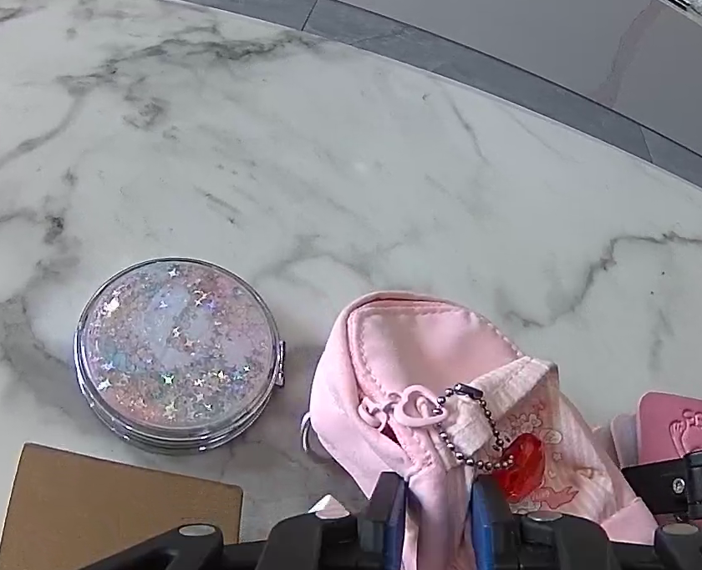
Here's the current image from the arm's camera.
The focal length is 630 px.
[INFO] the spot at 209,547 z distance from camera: 0.089 meters.
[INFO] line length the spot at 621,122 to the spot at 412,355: 1.348 meters.
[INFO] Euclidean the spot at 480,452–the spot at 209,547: 0.081 meters.
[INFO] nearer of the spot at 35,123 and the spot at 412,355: The spot at 412,355.
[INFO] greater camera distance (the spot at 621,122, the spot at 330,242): The spot at 621,122.
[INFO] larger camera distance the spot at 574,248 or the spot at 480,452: The spot at 574,248.
